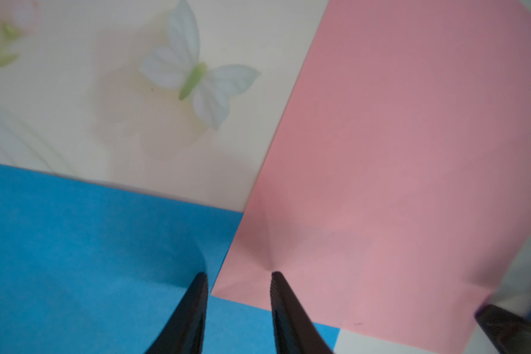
Input: If you faced the camera, which of your ears, left or right, would be farther from the blue paper at (84,259)?
Output: Left.
Input: If this photo were placed immediately to the left of another photo, would the blue paper at (84,259) be closer to the join than to this photo's outer edge?
Output: No.
